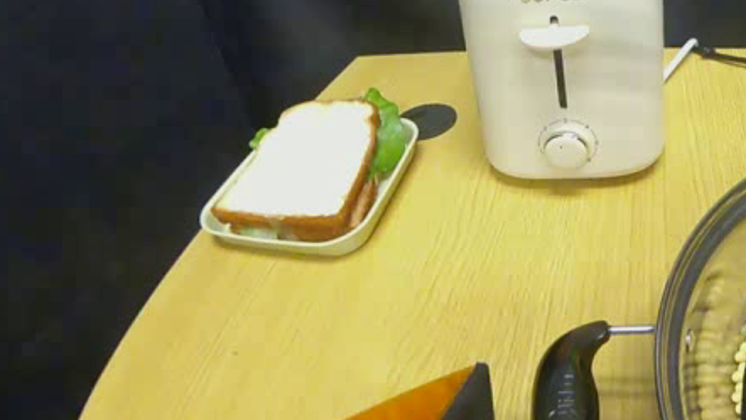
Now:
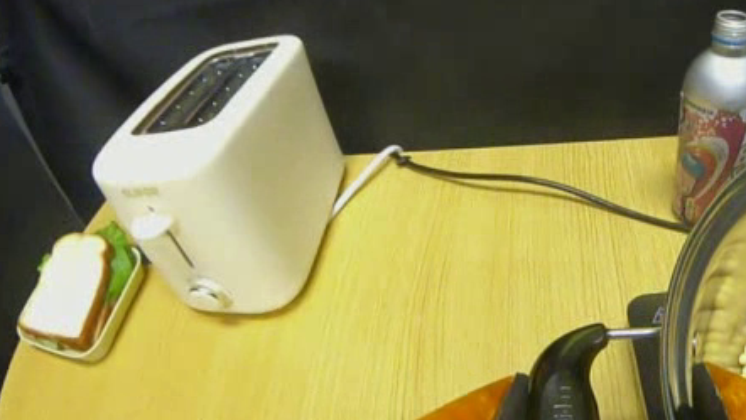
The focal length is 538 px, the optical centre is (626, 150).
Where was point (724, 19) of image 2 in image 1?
out of view
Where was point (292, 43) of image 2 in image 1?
out of view
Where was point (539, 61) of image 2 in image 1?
out of view
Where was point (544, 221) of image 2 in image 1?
out of view
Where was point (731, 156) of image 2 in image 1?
out of view
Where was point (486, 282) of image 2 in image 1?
out of view
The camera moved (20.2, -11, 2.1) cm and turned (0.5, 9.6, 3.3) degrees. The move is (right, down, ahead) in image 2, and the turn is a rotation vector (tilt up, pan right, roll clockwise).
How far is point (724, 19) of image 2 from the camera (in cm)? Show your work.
Same point in image 1: out of view, so can't triangulate
Depth ≈ 34.1 cm
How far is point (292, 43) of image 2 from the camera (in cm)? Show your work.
Same point in image 1: out of view, so can't triangulate
Depth ≈ 37.9 cm
